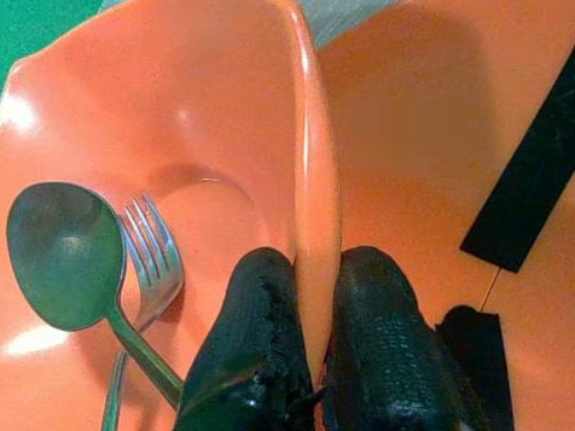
Is the spot at [198, 318] farther from the camera than the spot at [472, 356]? Answer: yes
farther from camera: the spot at [571, 172] than the spot at [226, 320]? Answer: yes
If I'm looking through this camera, how far away is the spot at [4, 365] in centimeters? Answer: The spot at [4, 365] sits about 19.1 cm away.
Taking depth into account, what's the distance between the spot at [571, 172] and the spot at [472, 356] in centimeters? Answer: Roughly 6.3 cm in a straight line.
How far from the camera would you say the spot at [478, 38] is in centimeters? Answer: I'd say 17.9 cm.
Need depth of the spot at [83, 286] from the camera. [centimeters] Answer: Roughly 15.5 cm.
Now find how far the spot at [226, 320] is from the spot at [83, 286]. [centimeters] Answer: The distance is about 10.2 cm.
